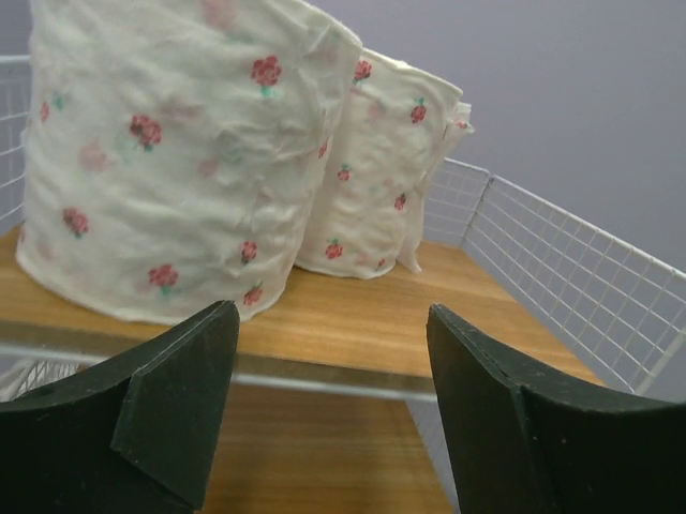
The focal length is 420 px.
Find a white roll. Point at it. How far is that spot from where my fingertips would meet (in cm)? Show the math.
Where the fingertips would meet: pixel (327, 315), depth ≈ 14.9 cm
White roll: pixel (187, 115), depth ≈ 11.8 cm
Forward = object depth - fingertip depth = 11.8 - 14.9 = -3.1 cm
Right of the fingertips ≈ -3.8 cm
Down from the fingertips ≈ -6.0 cm
Distance = √(forward² + right² + down²) = √((-3.1)² + (-3.8)² + (-6.0)²) = 7.7 cm
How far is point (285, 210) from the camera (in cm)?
15.2
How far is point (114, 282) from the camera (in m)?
0.14
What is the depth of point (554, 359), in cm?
23.0
